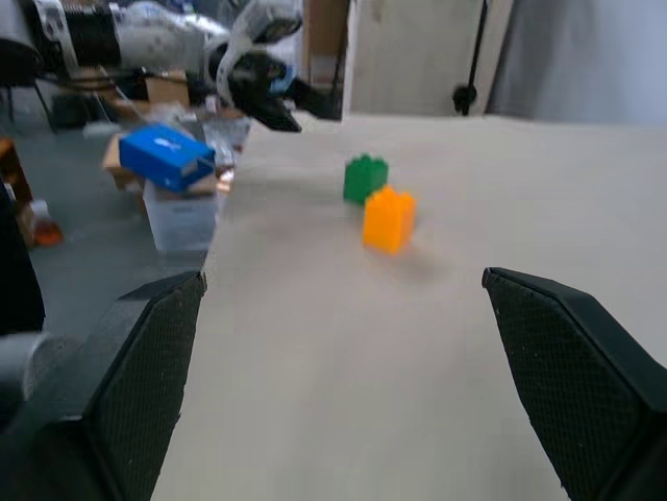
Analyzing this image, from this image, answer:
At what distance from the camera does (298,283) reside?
0.292m

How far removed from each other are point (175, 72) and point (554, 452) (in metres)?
0.438

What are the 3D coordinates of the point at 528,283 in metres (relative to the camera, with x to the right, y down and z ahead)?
(0.043, 0.007, 0.085)

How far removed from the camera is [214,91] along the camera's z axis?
41.1cm

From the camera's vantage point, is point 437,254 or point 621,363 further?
point 437,254

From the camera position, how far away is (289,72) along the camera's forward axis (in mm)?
405

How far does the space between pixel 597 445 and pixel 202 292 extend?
8.4 cm

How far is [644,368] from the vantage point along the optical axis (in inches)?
2.38

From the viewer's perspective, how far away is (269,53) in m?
0.391

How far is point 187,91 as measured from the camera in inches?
17.62

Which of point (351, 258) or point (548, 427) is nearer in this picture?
point (548, 427)

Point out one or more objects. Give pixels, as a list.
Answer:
- blue box (167,154)

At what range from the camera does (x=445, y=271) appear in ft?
1.037

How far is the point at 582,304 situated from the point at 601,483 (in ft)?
0.094

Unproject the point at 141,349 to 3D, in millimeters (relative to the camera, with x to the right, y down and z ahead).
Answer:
(-30, 16, 67)

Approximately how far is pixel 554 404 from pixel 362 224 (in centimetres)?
30.2

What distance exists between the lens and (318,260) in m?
0.319

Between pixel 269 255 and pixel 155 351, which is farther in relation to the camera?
pixel 269 255
